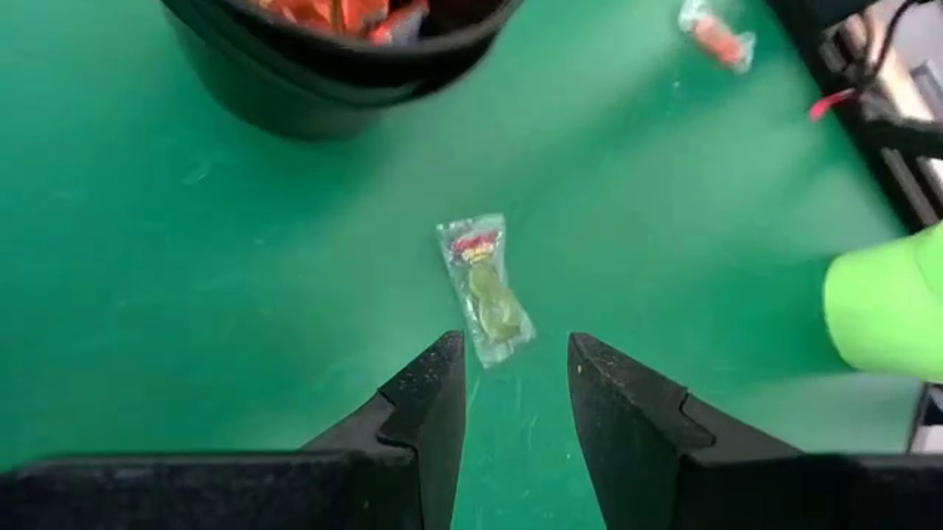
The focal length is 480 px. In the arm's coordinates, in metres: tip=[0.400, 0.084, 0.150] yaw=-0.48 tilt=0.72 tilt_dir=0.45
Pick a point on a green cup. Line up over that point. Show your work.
Green cup: at (881, 278)
Going straight down, the gripper lands at: (362, 362)
Gap right in the image ≈ 0.401 m
Gap up in the image ≈ 0.065 m
Image right, in the arm's axes = (cos(yaw), sin(yaw)) = (cos(-0.48), sin(-0.48)) = (0.887, -0.462)
Image up, in the arm's axes = (-sin(yaw), cos(yaw)) = (0.462, 0.887)
Move = gap right × image right + gap up × image up = 0.401 × (0.887, -0.462) + 0.065 × (0.462, 0.887) = (0.386, -0.128) m
Goal = tip + move = (0.400, 0.084) + (0.386, -0.128) = (0.786, -0.044) m
Length of the move = √(0.386² + (-0.128)²) = 0.407 m
Lined up before moving (within 0.02 m)? 0.407 ≥ 0.02, so no
